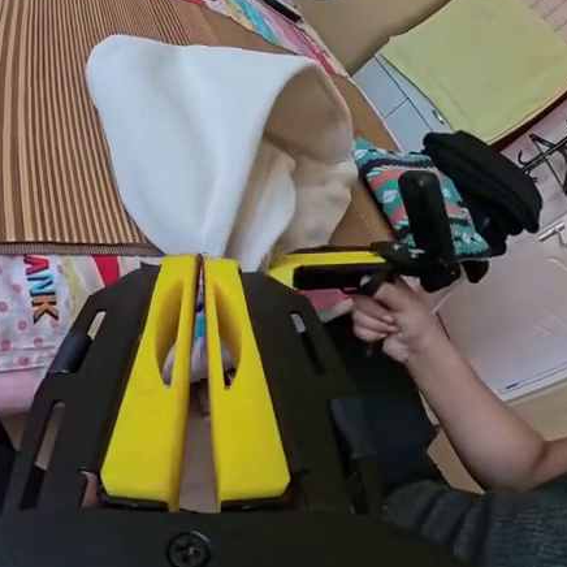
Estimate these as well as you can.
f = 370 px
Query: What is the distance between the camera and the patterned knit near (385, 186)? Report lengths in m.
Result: 1.130
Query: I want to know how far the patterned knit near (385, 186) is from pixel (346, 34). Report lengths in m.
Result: 1.971
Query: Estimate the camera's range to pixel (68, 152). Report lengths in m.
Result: 0.440
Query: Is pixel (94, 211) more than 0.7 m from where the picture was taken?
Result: No.
